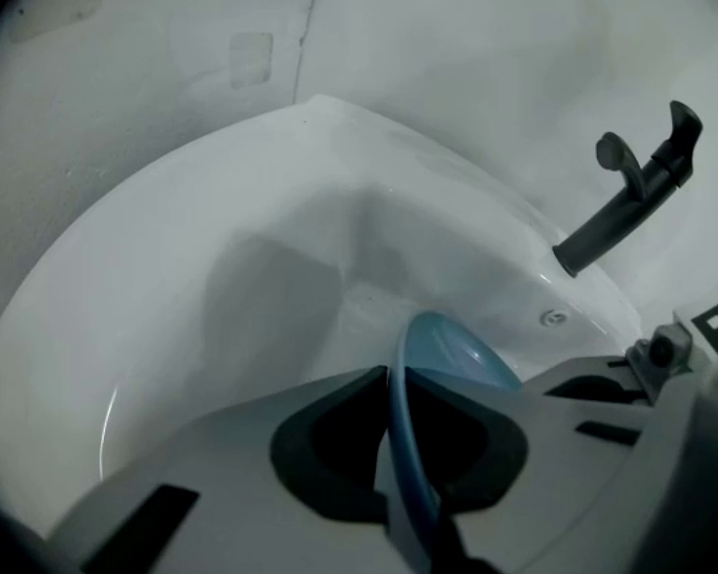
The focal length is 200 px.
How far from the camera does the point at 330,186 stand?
5.13 inches

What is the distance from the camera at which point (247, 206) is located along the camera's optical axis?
3.89 inches

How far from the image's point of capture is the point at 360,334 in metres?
0.188

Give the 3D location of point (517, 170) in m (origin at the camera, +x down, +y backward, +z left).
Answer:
(-0.144, -0.184, -0.196)

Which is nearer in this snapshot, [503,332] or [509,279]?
[509,279]

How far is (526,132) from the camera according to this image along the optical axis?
0.149m

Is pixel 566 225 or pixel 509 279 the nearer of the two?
pixel 509 279

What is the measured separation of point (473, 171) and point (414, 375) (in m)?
0.224

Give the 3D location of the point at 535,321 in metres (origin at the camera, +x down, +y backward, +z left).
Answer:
(0.042, -0.174, -0.190)

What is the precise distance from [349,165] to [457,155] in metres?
0.148

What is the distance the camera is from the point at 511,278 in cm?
16.0

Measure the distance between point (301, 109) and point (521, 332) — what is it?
0.340m

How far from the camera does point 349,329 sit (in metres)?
0.188

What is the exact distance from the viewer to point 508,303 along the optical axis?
0.175 meters

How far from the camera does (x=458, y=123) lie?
176 millimetres

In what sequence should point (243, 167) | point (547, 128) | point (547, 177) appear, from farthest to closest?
point (547, 177), point (547, 128), point (243, 167)

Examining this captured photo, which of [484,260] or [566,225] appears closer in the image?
[484,260]

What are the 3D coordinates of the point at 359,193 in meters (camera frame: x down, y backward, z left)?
(-0.070, -0.143, 0.001)

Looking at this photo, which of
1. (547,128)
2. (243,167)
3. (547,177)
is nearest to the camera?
(243,167)

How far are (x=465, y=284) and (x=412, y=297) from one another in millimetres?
55

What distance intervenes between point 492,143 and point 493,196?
72 mm

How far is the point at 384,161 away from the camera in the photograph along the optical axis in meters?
0.157

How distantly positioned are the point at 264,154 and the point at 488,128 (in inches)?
9.36
